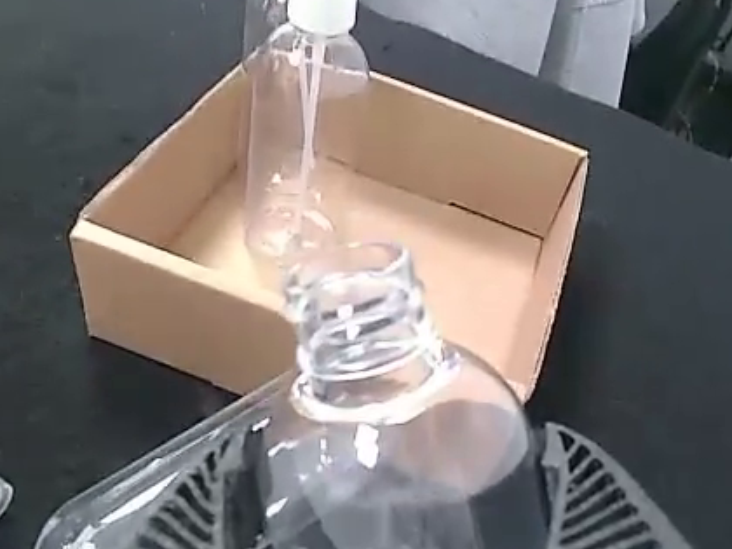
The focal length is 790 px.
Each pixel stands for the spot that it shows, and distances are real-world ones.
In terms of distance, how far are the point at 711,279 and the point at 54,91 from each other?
0.313 m

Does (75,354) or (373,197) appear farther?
(373,197)

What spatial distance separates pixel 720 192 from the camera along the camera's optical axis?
15.58 inches

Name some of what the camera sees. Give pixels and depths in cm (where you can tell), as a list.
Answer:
- uncapped clear bottle [386, 495]
- box [142, 274]: 26.3 cm

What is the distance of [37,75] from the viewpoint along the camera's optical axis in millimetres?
384

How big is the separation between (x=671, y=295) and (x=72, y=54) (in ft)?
1.000

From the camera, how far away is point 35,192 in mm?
333

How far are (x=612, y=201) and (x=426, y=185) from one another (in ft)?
0.308

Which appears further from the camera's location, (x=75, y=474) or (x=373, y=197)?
(x=373, y=197)

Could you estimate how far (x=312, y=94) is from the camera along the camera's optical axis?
0.937 feet

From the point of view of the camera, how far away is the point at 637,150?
1.345 feet

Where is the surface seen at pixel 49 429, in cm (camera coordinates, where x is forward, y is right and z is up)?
(26.1, -10.3, -5.1)

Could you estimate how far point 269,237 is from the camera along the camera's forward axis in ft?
1.076

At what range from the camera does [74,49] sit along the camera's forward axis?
15.81 inches

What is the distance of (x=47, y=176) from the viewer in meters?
0.340

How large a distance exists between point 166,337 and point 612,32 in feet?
1.709

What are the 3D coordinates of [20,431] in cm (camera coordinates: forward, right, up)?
(25.9, -11.1, -5.1)
